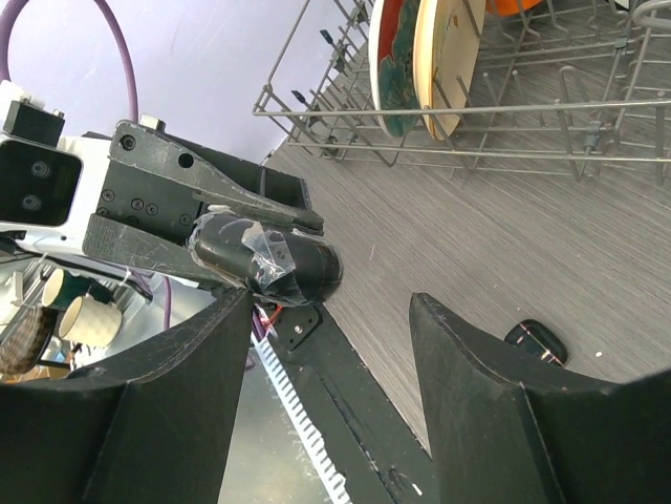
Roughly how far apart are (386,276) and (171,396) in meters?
0.46

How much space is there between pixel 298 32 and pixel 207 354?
0.72m

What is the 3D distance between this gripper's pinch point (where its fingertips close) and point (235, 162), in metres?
0.11

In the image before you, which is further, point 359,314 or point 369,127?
point 369,127

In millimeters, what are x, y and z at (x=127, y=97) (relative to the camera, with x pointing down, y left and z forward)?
(-243, 330, 641)

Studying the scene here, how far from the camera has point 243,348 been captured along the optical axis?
137mm

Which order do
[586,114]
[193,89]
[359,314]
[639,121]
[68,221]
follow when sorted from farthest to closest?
1. [193,89]
2. [359,314]
3. [586,114]
4. [639,121]
5. [68,221]

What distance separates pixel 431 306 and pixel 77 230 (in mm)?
198

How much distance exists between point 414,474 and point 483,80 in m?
0.47

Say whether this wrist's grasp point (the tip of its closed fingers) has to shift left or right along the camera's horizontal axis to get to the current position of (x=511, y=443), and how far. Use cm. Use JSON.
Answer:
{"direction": "right", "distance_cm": 3.0}

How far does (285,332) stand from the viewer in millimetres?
581

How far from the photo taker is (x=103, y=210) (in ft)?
0.72

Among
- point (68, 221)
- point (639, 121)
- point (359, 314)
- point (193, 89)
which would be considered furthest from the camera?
point (193, 89)

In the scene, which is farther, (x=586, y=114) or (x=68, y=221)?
(x=586, y=114)

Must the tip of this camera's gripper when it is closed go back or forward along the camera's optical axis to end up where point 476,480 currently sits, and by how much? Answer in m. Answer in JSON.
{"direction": "back", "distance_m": 0.068}

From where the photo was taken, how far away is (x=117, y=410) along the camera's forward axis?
5.8cm

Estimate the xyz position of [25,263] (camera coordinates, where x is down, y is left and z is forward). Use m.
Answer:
(0.033, 0.893, 1.163)

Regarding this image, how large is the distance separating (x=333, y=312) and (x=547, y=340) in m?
0.27

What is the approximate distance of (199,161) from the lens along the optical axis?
19.8cm

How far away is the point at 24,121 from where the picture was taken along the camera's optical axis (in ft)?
0.67

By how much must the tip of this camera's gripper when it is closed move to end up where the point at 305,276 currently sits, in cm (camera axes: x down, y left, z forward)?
(-1.0, 0.8, -1.3)

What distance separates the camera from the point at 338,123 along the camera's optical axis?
643 mm

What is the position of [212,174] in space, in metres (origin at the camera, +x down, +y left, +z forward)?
(-0.036, 0.059, 0.193)

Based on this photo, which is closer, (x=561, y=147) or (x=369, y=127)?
(x=561, y=147)

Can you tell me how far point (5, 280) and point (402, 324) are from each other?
122.7cm

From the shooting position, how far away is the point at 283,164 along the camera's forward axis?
2.370 ft

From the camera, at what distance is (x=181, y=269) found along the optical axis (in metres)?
0.20
